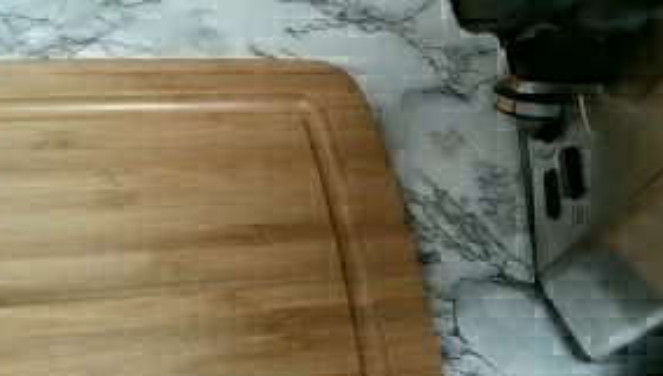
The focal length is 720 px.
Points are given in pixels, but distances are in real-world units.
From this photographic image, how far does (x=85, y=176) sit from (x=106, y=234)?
22 mm

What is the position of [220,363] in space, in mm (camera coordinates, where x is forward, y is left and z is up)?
(224, 33, -53)

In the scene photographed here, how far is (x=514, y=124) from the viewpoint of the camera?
28.9cm

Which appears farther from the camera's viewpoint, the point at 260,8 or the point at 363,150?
the point at 260,8

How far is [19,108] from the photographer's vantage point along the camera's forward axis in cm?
25.4

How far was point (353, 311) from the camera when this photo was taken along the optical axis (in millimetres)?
235

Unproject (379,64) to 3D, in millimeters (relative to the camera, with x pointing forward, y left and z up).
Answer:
(295, -20, 51)

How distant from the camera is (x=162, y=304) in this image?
0.756ft

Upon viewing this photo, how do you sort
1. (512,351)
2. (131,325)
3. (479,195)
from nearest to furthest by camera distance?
(131,325) → (512,351) → (479,195)

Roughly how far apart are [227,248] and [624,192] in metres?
0.13

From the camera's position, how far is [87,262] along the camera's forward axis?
23.4 cm

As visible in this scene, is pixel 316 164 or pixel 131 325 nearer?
pixel 131 325

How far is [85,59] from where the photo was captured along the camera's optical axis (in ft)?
0.86

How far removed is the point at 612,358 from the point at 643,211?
67 mm

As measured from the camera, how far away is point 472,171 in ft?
0.92

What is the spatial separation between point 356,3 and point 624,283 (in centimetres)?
17.1

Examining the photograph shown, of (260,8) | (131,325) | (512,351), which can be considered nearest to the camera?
(131,325)

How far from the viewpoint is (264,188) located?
250 mm

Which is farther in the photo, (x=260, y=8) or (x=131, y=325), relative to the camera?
(x=260, y=8)

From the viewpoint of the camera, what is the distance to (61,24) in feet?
0.96

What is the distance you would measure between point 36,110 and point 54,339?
3.10 inches

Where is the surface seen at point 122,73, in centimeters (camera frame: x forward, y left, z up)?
(26.1, 7.3, 4.0)

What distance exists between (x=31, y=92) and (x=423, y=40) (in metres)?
0.15
